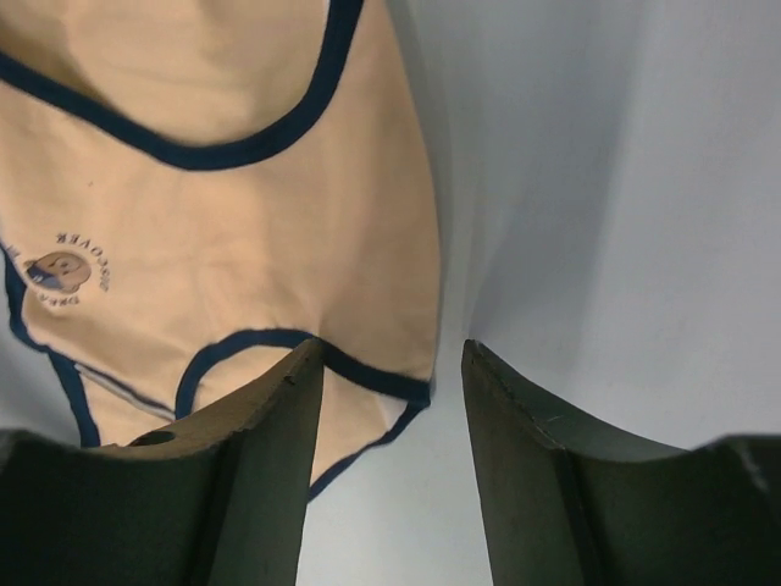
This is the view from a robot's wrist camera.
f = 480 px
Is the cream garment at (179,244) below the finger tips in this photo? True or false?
False.
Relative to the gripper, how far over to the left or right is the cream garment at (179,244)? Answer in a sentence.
The side offset from the fingertips to the cream garment works out to 8.0 cm left.
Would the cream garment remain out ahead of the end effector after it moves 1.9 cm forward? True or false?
true
